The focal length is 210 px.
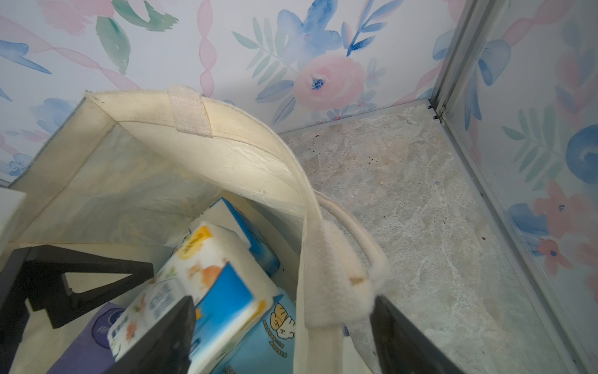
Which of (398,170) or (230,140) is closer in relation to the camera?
(230,140)

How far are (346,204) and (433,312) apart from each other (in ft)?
0.633

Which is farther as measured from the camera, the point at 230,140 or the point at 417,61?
the point at 417,61

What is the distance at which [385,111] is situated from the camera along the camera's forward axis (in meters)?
0.487

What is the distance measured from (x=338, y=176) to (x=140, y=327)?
1.191 feet

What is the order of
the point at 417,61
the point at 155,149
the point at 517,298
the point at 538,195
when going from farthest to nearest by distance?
the point at 417,61 > the point at 538,195 > the point at 517,298 > the point at 155,149

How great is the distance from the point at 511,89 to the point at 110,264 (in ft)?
1.751

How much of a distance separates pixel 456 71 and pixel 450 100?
60 millimetres

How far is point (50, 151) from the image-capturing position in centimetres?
17.6

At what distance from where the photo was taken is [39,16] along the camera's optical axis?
30.0cm

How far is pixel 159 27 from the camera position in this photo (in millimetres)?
331

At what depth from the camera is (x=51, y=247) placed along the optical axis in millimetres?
155

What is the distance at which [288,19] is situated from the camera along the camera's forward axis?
344mm

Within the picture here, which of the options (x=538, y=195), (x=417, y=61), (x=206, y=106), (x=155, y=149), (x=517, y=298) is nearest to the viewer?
(x=206, y=106)

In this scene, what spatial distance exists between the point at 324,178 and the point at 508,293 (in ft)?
1.010

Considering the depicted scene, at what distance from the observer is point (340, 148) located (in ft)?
1.528

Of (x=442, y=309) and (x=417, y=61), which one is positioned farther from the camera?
(x=417, y=61)

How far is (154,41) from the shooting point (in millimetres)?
345

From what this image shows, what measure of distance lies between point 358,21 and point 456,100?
0.256 metres

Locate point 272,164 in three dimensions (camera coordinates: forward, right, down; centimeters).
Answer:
(17.8, -2.3, -1.8)

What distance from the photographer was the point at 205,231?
0.201m

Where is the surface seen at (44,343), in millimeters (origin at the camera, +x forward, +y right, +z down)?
(182, -234, 135)

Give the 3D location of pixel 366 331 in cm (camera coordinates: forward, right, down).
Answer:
(31.2, 9.6, 19.4)
